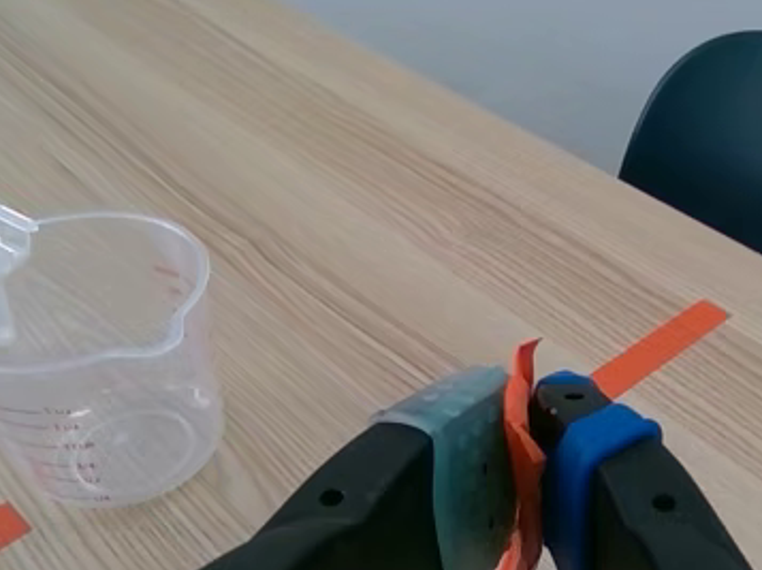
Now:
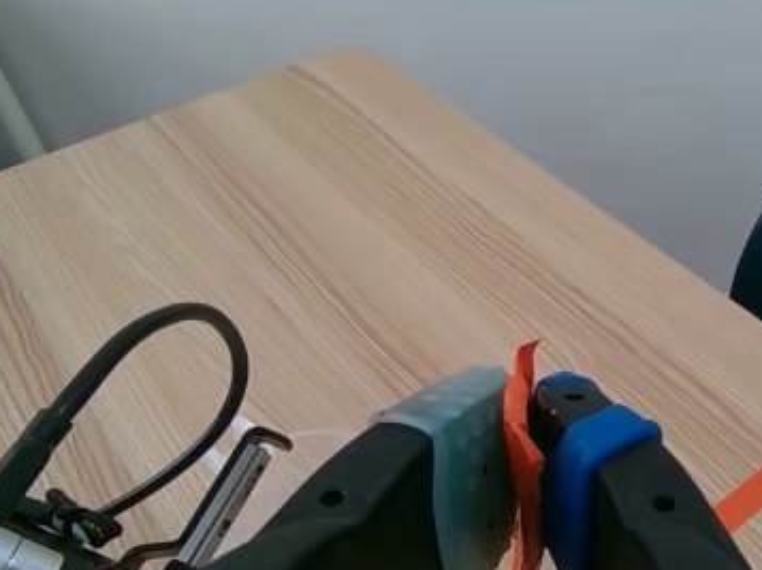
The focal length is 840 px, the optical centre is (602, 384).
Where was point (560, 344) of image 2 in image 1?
[423, 211]
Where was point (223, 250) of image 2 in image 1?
[3, 117]
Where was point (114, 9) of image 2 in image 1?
out of view
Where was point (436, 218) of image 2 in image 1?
[278, 101]
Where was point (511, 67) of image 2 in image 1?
[368, 25]
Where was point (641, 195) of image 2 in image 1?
hidden
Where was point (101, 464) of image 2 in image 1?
out of view
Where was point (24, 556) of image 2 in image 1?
out of view
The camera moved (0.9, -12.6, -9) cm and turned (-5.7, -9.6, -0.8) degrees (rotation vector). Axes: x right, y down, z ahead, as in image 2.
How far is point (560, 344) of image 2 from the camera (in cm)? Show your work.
In image 1: (423, 211)
Lens distortion: small
Corrected for the turn = (423, 211) rotated by (5.7, 9.6, 0.8) degrees = (567, 125)
Disparity in y = 125 − 344 = -219 px
Pixels from centre = 125 − 384 = -259 px
Depth = (focal length × move down − pixels from centre × move ahead) ÷ disparity = (840 × (-12.6) − (-259) × (-9)) ÷ (-219) = (-10584 − 2331) ÷ (-219) = -12915 ÷ (-219) = 59.0 cm
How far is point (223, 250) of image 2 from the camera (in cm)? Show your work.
In image 1: (3, 117)
Lens distortion: too large to triangulate
Depth by eye ≈ 66.0 cm
